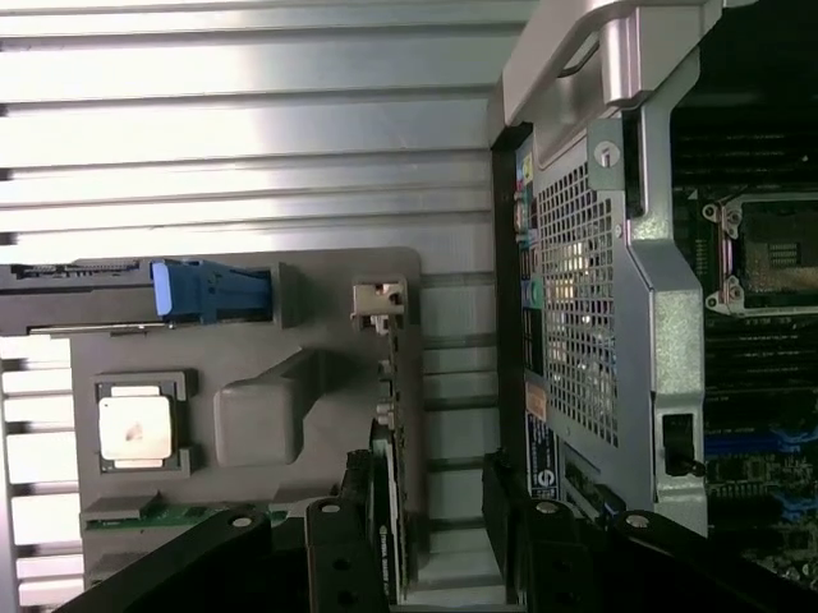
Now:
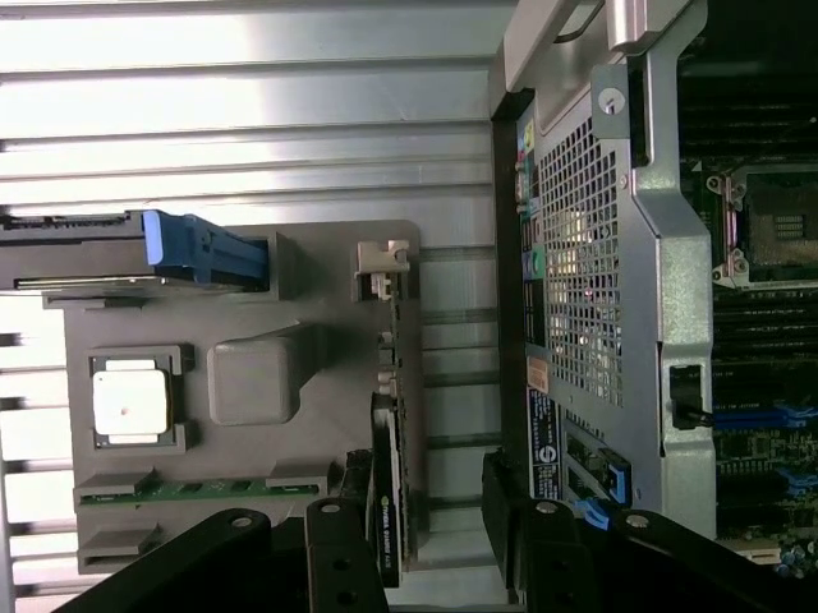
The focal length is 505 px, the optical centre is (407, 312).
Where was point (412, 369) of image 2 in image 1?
[411, 396]
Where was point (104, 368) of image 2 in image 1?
[109, 394]
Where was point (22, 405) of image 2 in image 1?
[28, 429]
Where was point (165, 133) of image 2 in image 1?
[169, 161]
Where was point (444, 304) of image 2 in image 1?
[443, 329]
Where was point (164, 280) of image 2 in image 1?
[171, 325]
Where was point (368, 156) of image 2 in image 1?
[369, 184]
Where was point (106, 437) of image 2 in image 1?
[112, 462]
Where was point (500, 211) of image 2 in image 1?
[499, 239]
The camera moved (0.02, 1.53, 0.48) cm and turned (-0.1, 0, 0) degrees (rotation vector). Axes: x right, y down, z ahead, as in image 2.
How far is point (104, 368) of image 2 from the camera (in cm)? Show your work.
In image 1: (109, 394)
Lens distortion: small
With the camera's turn undone = (109, 394) rotated by (0.1, 0, 0) degrees = (109, 393)
Parallax in y = 393 − 368 = 25 px
Pixels from centre = 393 − 312 = 81 px
Depth = (focal length × move down − pixels from centre × move ahead) ÷ parallax = (505 × 1.53 − 81 × 0.48) ÷ 25 = (772.65 − 38.88) ÷ 25 = 733.77 ÷ 25 = 29.4 cm
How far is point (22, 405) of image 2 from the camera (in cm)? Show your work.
In image 1: (28, 429)
Lens distortion: small
With the camera's turn undone = (28, 429) rotated by (0.1, 0, 0) degrees = (28, 428)
Parallax in y = 428 − 405 = 23 px
Pixels from centre = 428 − 312 = 116 px
Depth = (focal length × move down − pixels from centre × move ahead) ÷ parallax = (505 × 1.53 − 116 × 0.48) ÷ 23 = (772.65 − 55.68) ÷ 23 = 716.97 ÷ 23 = 31.2 cm
